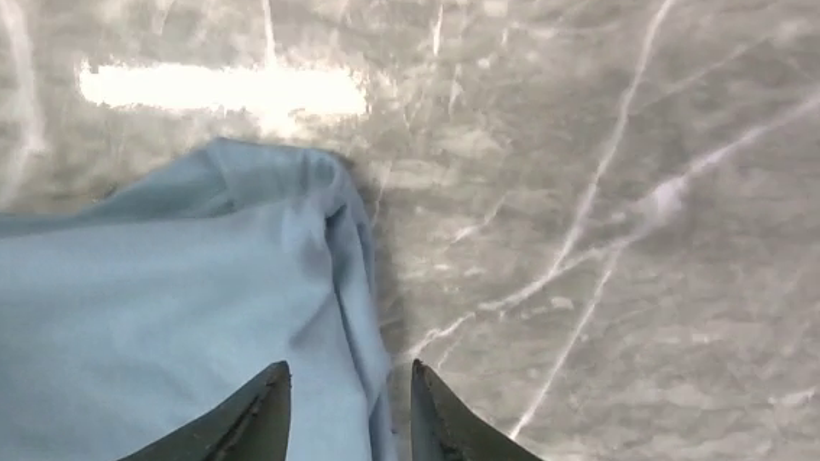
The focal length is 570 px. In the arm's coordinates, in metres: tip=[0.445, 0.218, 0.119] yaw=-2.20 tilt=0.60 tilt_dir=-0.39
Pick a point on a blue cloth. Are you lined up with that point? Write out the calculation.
Blue cloth: at (60, 340)
Going straight down, the gripper lands at: (395, 284)
Offset right in the picture ≈ -0.149 m
Offset up in the picture ≈ -0.027 m
Picture right, in the arm's axes = (cos(yaw), sin(yaw)) = (cos(-2.20), sin(-2.20)) = (-0.589, -0.808)
Picture up, in the arm's axes = (-sin(yaw), cos(yaw)) = (0.808, -0.589)
Move = offset right · picture right + offset up · picture up = -0.149 · (-0.589, -0.808) + (-0.027) · (0.808, -0.589) = (0.066, 0.136) m
Target = tip + move = (0.445, 0.218) + (0.066, 0.136) = (0.511, 0.354) m
Distance to move = √(0.066² + 0.136²) = 0.151 m
Lined up (within 0.02 m)? 0.151 ≥ 0.02, so no
